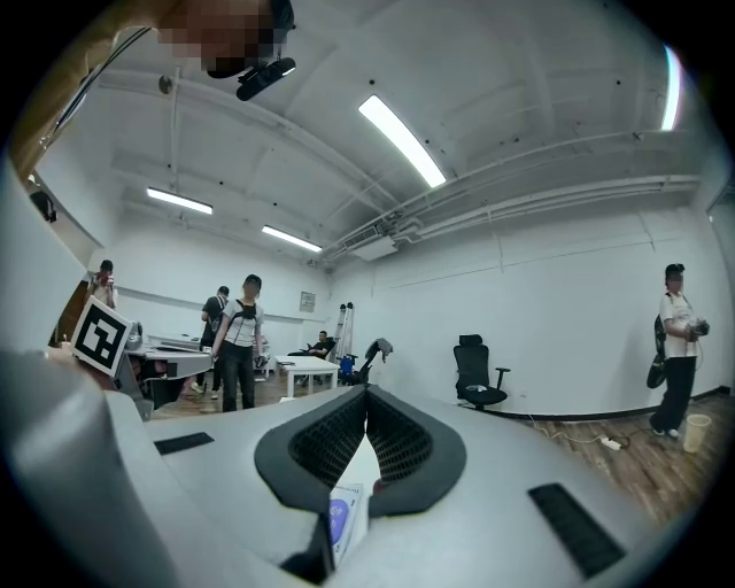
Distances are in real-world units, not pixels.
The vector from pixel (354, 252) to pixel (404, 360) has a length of 235.9 cm.
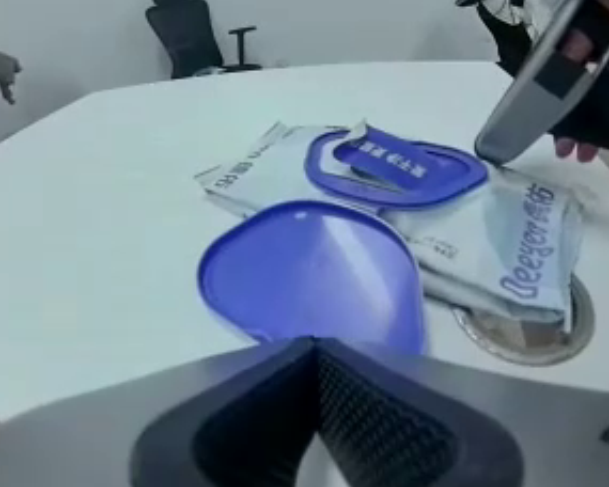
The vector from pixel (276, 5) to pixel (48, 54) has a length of 191.0 cm.
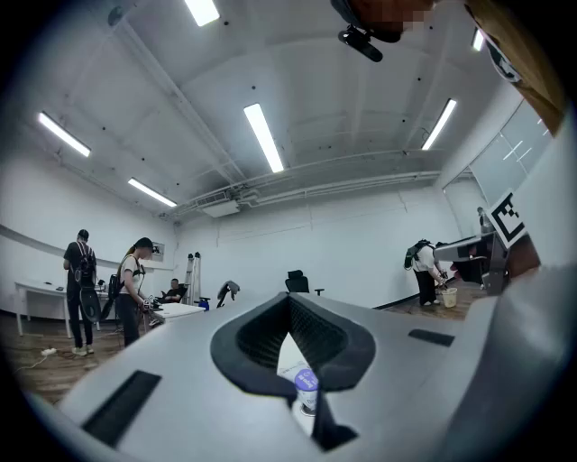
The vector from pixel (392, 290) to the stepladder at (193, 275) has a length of 497.2 cm.
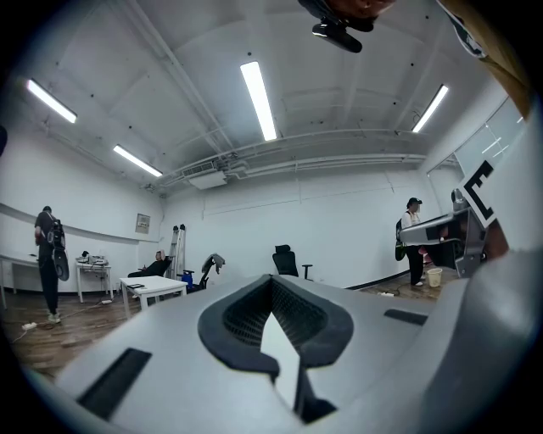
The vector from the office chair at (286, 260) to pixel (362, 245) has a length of 172.0 cm.
